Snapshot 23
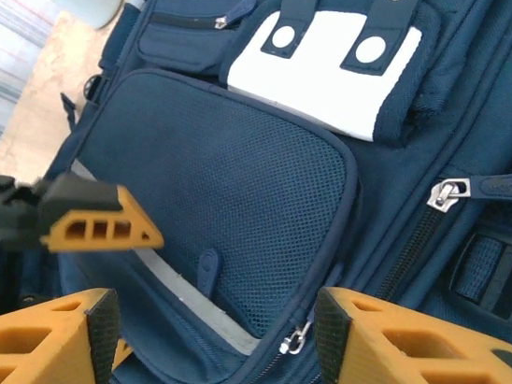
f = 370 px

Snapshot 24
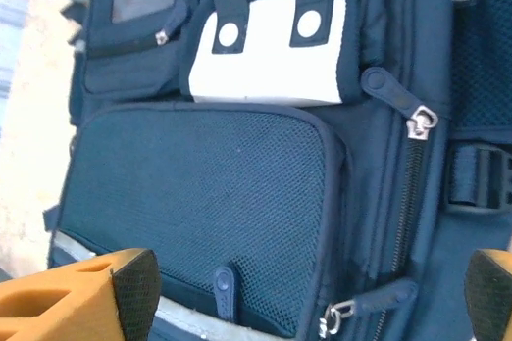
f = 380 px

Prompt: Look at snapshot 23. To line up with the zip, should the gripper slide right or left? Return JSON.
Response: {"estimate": "right"}

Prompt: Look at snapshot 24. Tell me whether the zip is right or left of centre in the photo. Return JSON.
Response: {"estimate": "left"}

